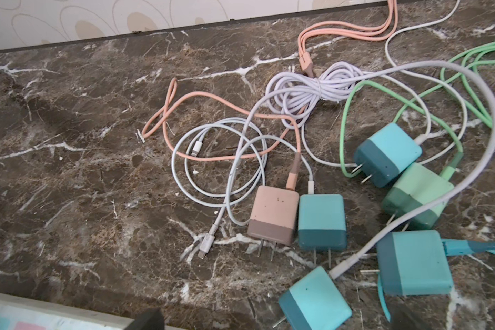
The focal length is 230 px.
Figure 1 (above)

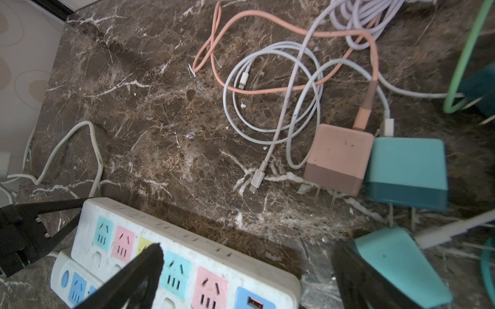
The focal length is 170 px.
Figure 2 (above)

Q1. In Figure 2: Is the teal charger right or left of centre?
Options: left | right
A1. right

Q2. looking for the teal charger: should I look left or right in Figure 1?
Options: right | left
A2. right

